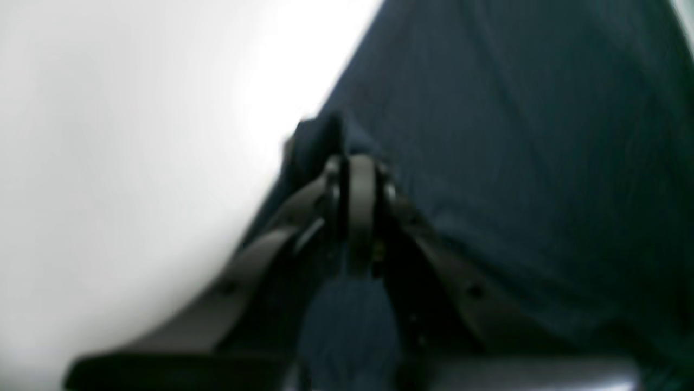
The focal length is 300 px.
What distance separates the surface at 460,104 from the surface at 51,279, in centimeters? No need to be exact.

26

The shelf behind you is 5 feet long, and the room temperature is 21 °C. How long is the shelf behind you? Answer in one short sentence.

The shelf behind me is 5 feet long.

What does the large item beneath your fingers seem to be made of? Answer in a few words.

Soft fabric

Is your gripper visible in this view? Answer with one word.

Yes

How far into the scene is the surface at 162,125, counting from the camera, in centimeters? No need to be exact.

15

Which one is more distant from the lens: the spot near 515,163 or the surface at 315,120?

spot near 515,163

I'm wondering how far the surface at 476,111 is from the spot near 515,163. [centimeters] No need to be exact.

5

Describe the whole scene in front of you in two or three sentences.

A large piece of dark blue cloth lies across a pale surface, which shows on the left. My dark gripper reaches in from the bottom, and the cloth is bunched up near its fingertips. The view is quite blurry.

